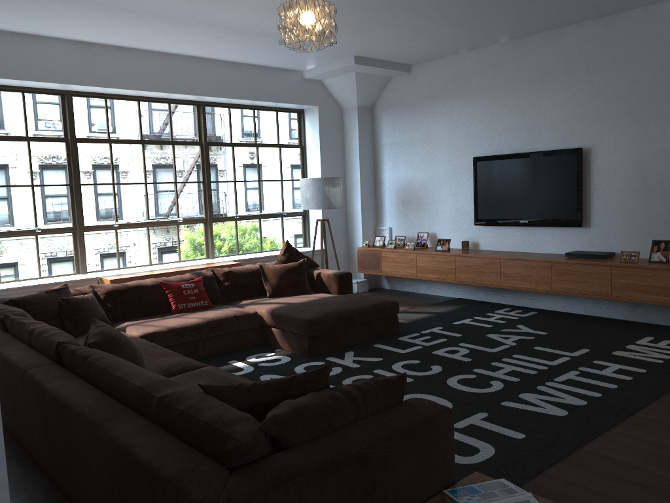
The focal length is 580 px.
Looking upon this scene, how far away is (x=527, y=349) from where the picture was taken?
4.89 m

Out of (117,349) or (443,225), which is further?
(443,225)

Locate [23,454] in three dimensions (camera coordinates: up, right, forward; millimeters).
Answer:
(-1135, -1748, 3253)

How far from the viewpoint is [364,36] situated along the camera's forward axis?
19.8 feet

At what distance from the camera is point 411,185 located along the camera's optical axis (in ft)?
25.4

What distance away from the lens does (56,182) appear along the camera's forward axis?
6.03 metres

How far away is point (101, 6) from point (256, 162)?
10.2 feet

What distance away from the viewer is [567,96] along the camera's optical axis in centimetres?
604

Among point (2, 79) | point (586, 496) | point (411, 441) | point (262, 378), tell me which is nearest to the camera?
point (411, 441)

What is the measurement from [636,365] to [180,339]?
141 inches

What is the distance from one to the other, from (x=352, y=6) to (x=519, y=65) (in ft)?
7.63

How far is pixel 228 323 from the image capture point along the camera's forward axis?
511 centimetres

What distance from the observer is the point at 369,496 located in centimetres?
190

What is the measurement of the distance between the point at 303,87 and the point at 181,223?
95.5 inches

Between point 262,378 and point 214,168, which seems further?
point 214,168

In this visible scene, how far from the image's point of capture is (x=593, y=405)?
359 cm

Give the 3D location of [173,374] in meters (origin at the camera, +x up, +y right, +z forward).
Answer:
(-0.75, -0.99, 3.53)

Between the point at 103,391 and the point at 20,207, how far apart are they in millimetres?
3968

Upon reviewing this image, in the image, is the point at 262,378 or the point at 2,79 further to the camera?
the point at 2,79

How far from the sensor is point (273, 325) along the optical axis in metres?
5.24

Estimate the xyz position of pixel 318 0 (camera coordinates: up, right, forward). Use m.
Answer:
(1.78, -0.11, 4.12)

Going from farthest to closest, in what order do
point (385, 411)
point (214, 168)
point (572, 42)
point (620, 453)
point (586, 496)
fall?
point (214, 168) → point (572, 42) → point (620, 453) → point (586, 496) → point (385, 411)

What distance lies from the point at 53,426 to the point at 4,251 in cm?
384
